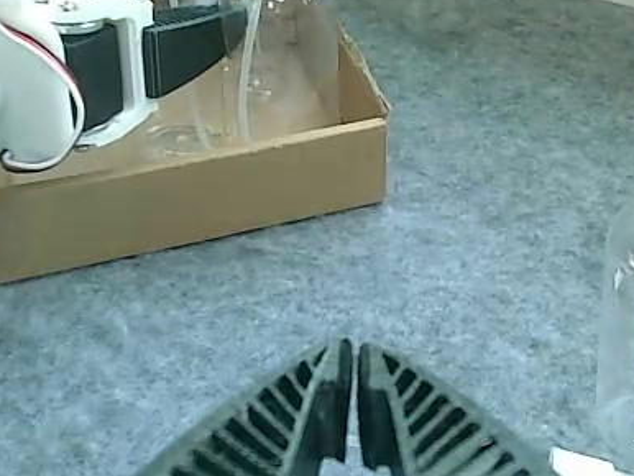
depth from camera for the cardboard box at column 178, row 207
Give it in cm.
27.7 cm

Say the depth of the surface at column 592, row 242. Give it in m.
0.278 m

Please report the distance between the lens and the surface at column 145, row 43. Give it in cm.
25.1 cm

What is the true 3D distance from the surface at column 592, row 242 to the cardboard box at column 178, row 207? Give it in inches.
6.2 in

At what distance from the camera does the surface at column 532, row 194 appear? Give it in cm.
30.1 cm

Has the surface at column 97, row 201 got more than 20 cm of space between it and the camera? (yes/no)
yes

